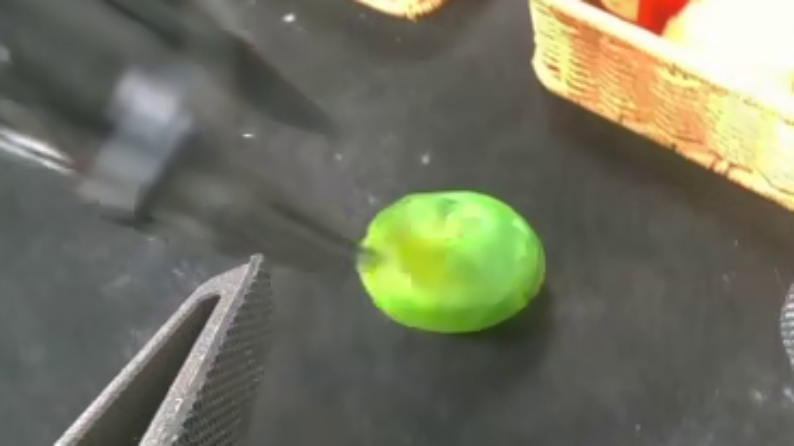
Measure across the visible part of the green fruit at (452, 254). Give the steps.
Real size ≈ 6.2 cm
Endpoints: (452, 193), (452, 332)
Size in pixels = 332 − 193 = 139 px
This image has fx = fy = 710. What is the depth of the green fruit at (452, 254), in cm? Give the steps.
Depth = focal length × real size / size in pixels = 710 × 6.2 / 139 = 31.7 cm
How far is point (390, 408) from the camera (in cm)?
33.8
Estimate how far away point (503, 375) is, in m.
0.334
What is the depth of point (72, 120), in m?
0.220
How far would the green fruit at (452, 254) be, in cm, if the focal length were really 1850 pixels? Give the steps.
Depth = focal length × real size / size in pixels = 1850 × 6.2 / 139 = 82.5 cm
